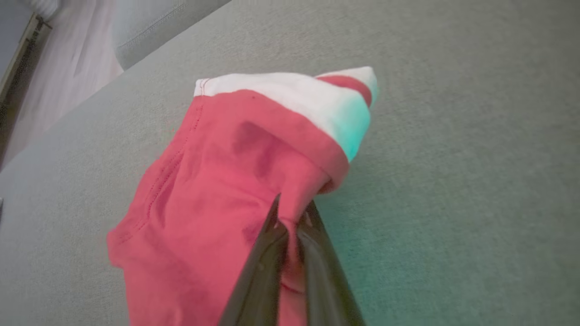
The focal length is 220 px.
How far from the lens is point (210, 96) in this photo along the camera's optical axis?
16.8cm

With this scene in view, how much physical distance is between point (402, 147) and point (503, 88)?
0.080 meters

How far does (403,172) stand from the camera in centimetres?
15.5

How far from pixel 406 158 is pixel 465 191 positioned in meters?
0.041

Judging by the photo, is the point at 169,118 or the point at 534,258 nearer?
the point at 534,258

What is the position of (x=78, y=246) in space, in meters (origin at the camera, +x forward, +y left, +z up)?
(0.249, 0.245, -0.076)

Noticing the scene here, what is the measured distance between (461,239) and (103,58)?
6.138 ft

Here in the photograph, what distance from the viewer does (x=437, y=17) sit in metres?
0.181

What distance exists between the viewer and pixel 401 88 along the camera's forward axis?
17.2cm

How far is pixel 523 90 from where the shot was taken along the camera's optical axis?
14.5 cm

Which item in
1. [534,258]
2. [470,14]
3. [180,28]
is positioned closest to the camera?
[534,258]

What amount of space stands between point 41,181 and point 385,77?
50.1 cm

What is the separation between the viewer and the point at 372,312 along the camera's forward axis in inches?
5.59

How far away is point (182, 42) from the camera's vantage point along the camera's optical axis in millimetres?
307

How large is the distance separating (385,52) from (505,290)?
0.618 ft

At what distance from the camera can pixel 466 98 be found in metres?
0.155

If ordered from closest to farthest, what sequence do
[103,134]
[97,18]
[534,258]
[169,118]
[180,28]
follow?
[534,258] → [169,118] → [103,134] → [180,28] → [97,18]

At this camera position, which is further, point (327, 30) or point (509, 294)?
point (327, 30)

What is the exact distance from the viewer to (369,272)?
0.482ft

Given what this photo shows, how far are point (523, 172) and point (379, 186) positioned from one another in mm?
86

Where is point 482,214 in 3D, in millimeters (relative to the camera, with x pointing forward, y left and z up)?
(135, -119, -21)

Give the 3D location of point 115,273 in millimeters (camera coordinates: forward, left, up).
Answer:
(218, 175, -93)

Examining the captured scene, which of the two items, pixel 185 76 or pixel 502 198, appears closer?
pixel 502 198
